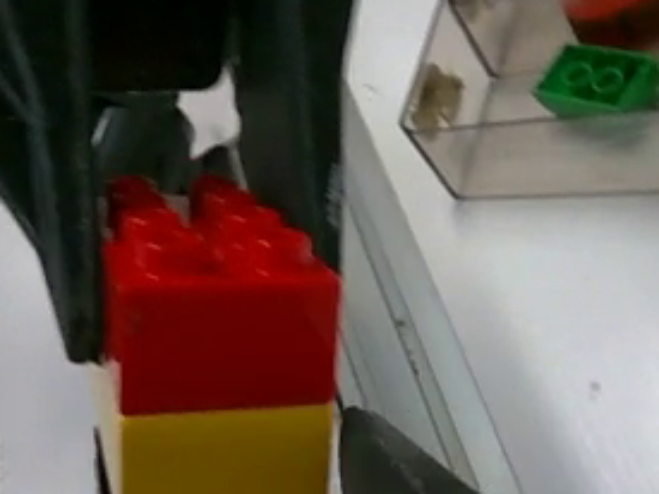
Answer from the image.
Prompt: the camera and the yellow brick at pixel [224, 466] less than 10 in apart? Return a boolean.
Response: true

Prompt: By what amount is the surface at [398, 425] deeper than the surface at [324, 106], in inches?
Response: 11.5 in

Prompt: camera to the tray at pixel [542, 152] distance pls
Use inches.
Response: 17.4 in

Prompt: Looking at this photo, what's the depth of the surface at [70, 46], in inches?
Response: 5.8 in

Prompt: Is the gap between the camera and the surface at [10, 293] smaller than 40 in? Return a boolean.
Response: true

